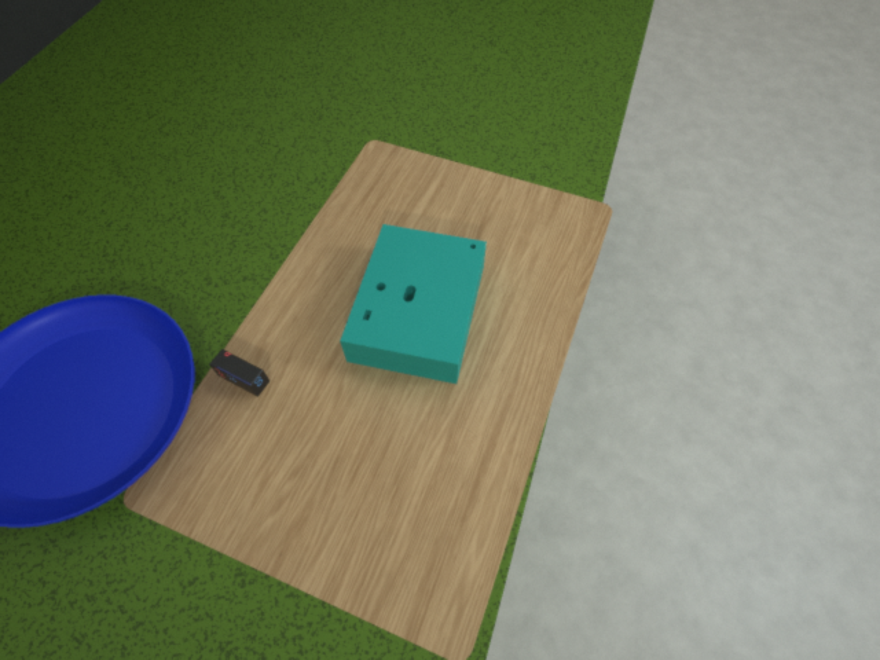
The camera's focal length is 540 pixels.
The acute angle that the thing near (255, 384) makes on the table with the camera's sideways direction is 28°.
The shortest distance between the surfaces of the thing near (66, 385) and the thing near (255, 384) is 0.014 m.
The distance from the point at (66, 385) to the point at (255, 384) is 0.207 m.
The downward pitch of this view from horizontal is 59°.
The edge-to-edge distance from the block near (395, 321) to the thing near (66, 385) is 0.153 m.
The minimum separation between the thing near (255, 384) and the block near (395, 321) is 0.084 m.
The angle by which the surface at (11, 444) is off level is 0°.
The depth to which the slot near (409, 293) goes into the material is 0.018 m.
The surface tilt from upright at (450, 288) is 90°.
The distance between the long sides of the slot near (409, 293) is 0.011 m.
